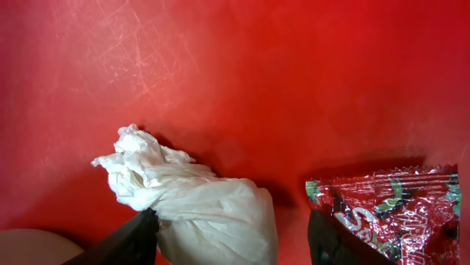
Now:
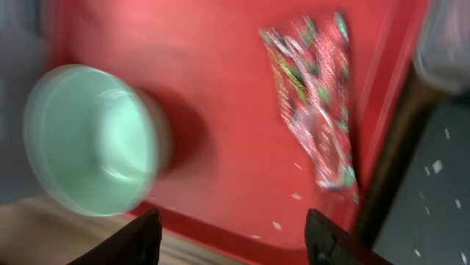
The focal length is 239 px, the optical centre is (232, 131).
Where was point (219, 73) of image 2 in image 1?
hidden
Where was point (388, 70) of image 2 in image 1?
out of view
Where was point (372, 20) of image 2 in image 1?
out of view
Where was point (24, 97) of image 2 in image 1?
out of view
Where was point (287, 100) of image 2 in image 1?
out of view
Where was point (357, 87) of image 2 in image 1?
out of view
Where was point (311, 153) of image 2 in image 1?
out of view
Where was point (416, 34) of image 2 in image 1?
out of view
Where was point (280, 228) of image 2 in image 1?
out of view
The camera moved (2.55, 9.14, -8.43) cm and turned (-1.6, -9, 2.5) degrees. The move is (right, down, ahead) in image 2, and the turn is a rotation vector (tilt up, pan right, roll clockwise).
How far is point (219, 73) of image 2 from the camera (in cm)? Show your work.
In image 1: hidden, so can't triangulate
Depth by eye ≈ 19.7 cm
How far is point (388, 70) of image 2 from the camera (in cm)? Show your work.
In image 1: out of view, so can't triangulate
Depth by eye ≈ 15.7 cm
